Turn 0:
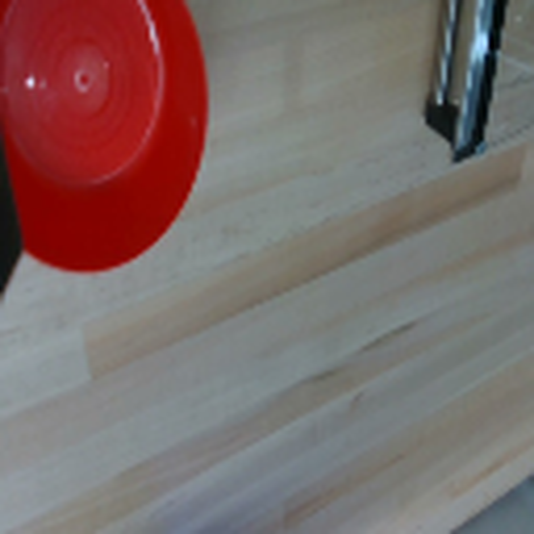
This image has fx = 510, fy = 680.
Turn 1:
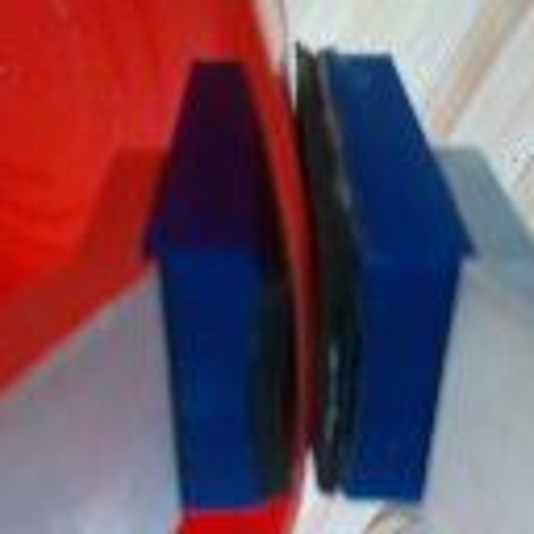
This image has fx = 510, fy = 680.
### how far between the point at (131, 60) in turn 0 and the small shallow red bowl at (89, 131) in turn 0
Estimated: 0.040 metres.

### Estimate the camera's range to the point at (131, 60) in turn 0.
Maybe 0.299 metres.

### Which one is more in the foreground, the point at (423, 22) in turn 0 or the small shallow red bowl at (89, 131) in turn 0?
The small shallow red bowl at (89, 131) in turn 0 is nearer the lens.

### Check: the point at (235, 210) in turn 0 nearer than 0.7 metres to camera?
Yes

